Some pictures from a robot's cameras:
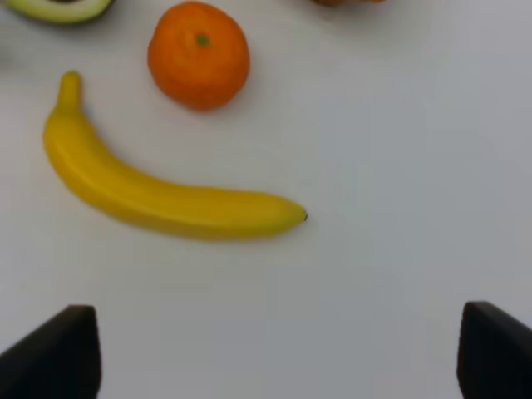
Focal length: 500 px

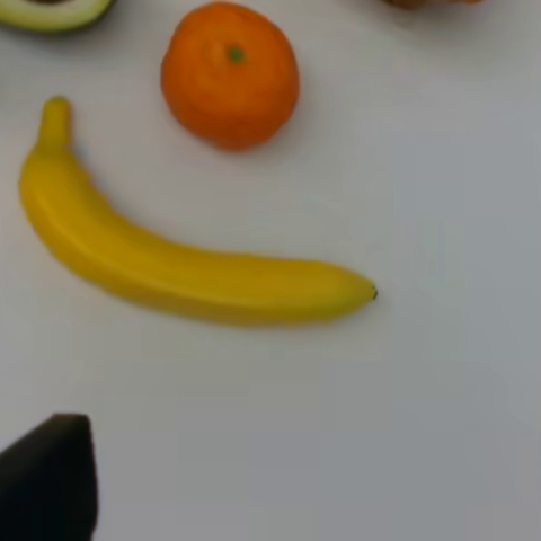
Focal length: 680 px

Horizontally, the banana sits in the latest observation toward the left.
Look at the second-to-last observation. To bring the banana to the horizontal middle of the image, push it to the right.
